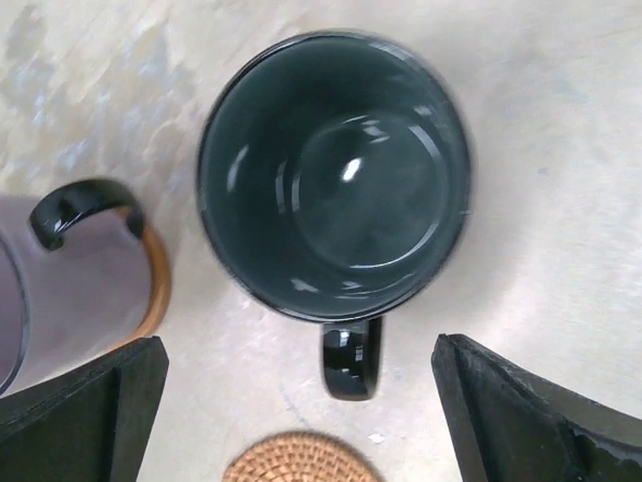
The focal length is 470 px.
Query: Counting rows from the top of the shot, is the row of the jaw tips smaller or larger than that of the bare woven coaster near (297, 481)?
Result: Smaller
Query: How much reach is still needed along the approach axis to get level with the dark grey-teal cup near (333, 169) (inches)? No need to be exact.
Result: Around 4 in
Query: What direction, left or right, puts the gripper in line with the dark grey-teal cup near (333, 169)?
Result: Right
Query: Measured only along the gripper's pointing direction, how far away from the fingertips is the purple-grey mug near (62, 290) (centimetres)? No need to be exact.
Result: Around 4 cm
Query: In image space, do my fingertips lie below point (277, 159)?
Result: Yes
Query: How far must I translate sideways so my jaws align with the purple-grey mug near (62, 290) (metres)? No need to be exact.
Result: 0.10 m left
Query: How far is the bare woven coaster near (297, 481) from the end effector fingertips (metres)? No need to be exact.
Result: Around 0.14 m
